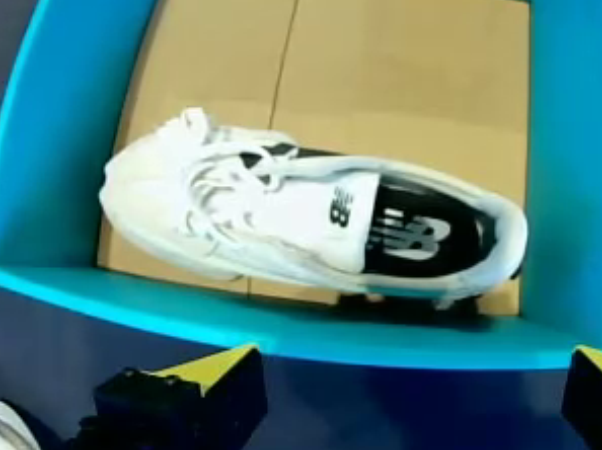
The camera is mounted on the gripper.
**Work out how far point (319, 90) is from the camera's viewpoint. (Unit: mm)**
Point (319, 90) sits 332 millimetres from the camera.

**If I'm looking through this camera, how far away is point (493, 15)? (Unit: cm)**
The z-distance from the camera to point (493, 15) is 31.5 centimetres.

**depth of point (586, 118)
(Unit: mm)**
The camera sees point (586, 118) at a depth of 210 millimetres.

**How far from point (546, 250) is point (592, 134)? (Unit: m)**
The distance of point (592, 134) from point (546, 250) is about 0.092 metres.

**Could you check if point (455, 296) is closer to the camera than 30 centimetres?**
Yes.

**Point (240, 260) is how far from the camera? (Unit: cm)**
Looking through the camera, point (240, 260) is about 24.6 centimetres away.

